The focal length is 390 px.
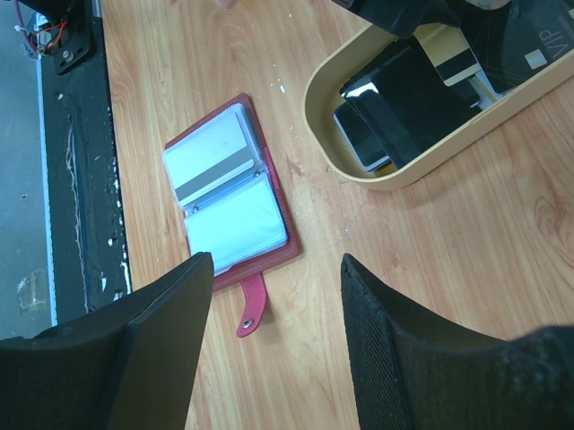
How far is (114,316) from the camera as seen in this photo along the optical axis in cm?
8.6

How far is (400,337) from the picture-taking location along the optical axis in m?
0.071

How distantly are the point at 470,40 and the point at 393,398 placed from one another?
254 mm

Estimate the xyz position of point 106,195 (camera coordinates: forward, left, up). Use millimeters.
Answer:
(430, 201, 22)

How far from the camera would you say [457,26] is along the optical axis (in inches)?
9.84

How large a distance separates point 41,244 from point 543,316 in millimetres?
514

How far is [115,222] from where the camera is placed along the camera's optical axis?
16.43 inches

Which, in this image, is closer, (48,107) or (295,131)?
(295,131)

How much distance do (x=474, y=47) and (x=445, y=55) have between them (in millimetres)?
18

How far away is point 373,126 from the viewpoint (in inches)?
10.79

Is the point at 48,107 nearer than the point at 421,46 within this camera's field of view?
No

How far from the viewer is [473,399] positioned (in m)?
0.047

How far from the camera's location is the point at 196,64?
39.4 cm

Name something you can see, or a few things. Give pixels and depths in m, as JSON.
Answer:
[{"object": "card holder", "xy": [231, 198], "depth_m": 0.335}]

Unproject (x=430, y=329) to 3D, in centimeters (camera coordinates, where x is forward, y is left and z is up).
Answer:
(7.7, -2.9, -2.3)

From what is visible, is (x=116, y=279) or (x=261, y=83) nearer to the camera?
(x=261, y=83)

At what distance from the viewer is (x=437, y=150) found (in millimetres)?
237

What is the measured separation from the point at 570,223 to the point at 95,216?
1.431 feet
